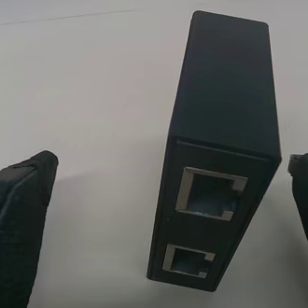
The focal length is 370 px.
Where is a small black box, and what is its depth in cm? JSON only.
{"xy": [218, 161], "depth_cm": 7.5}
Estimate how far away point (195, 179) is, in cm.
8.1
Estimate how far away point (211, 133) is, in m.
0.08
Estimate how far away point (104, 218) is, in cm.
11.2
